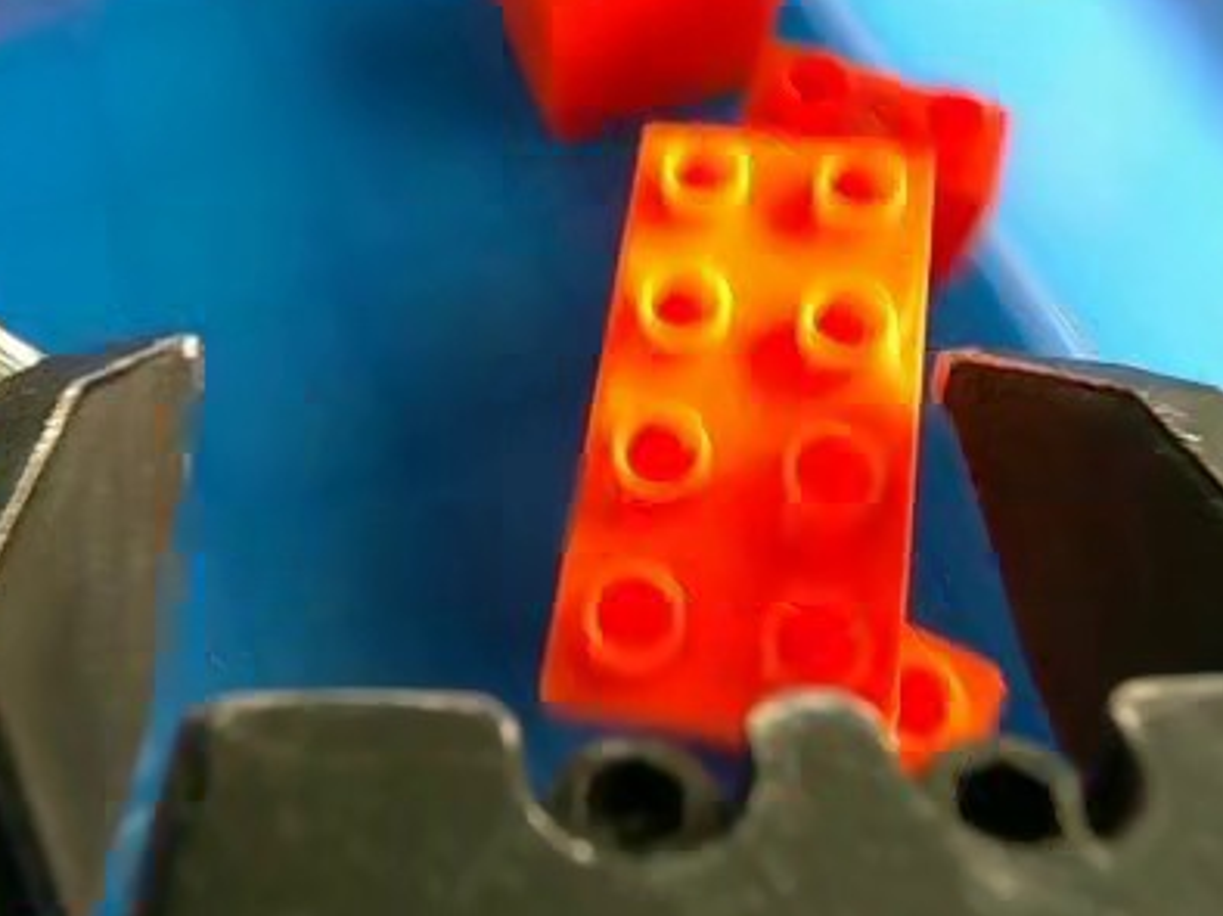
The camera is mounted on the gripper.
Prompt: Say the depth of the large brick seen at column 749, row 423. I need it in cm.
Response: 10.6 centimetres or so.

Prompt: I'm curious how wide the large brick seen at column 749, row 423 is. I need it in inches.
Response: Somewhere near 1.1 inches.

